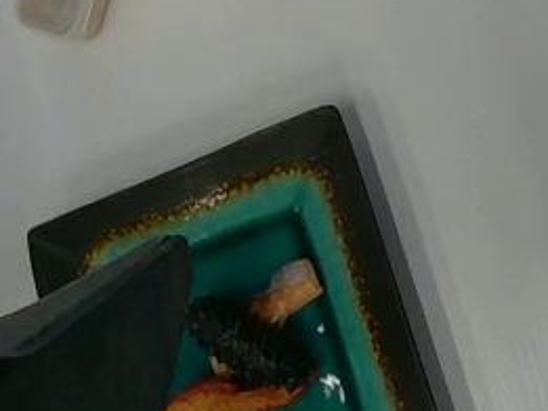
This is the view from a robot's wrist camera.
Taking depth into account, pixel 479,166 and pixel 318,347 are 12 centimeters apart.
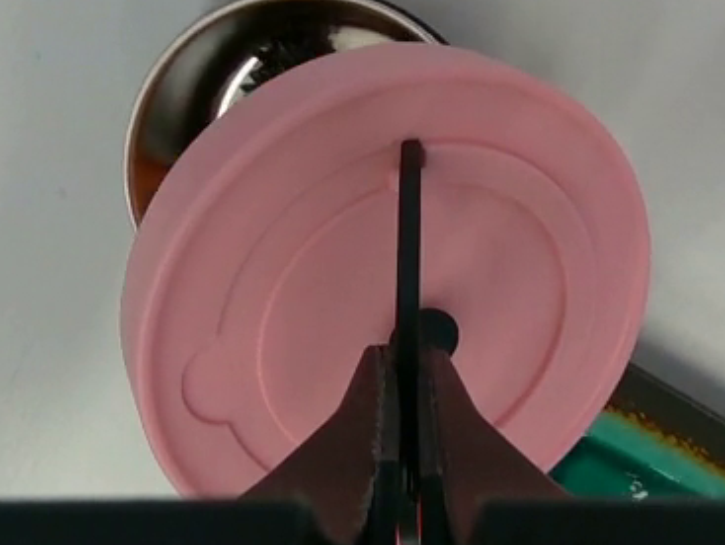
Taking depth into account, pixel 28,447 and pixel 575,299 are 28 centimeters apart.
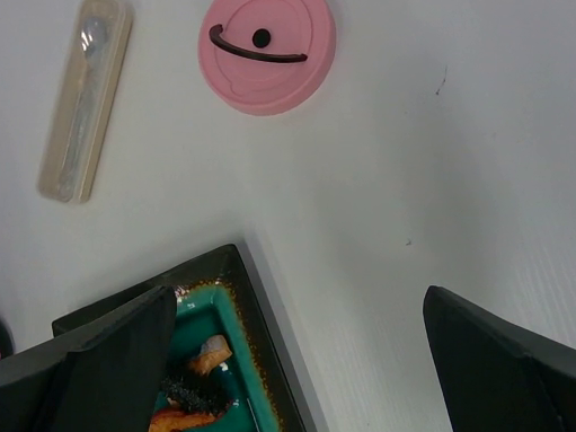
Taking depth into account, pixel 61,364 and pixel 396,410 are 31 centimeters apart.
